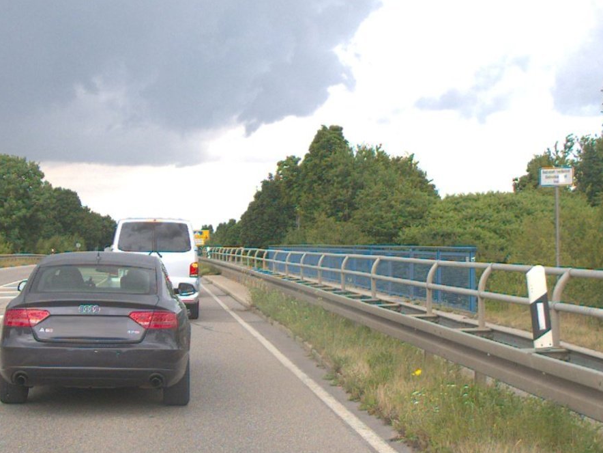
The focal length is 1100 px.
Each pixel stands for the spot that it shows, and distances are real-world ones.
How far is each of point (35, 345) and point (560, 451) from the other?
4556 millimetres

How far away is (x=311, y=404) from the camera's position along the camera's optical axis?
10.7 metres

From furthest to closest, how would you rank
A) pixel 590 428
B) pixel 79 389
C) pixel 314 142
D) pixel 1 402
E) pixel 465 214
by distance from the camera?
pixel 314 142, pixel 465 214, pixel 79 389, pixel 1 402, pixel 590 428

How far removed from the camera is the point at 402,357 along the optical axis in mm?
11969

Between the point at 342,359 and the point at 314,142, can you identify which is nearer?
the point at 342,359

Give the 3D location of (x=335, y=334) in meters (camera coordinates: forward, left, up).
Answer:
(15.19, -0.45, -1.40)

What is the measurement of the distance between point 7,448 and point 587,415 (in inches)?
162

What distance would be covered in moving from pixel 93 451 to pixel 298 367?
5974 mm

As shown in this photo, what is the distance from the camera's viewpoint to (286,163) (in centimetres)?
6164

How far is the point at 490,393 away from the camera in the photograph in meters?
8.88

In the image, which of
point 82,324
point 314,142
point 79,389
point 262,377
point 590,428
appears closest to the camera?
point 590,428

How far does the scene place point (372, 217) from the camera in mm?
53980

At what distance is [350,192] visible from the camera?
5692cm

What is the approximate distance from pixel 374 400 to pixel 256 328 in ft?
32.0

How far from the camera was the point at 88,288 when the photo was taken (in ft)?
32.2

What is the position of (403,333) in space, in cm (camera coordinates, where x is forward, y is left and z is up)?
(1248, -113, -114)

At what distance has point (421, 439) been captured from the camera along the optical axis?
8.54 m

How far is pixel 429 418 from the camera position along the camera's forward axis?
835 cm

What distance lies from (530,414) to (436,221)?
46.5 meters

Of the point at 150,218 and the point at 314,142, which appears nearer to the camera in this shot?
the point at 150,218

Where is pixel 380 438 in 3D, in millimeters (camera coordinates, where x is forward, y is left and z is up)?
(8948, -633, -1616)

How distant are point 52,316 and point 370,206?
46316 mm
